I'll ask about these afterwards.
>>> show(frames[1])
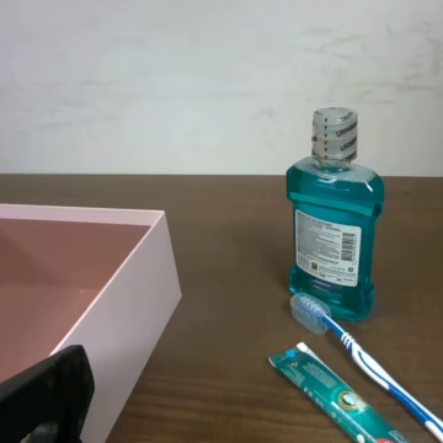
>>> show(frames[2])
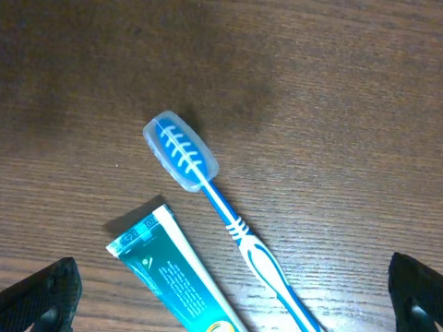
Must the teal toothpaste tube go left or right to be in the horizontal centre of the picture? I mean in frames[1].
left
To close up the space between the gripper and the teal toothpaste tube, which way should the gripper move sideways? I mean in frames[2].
left
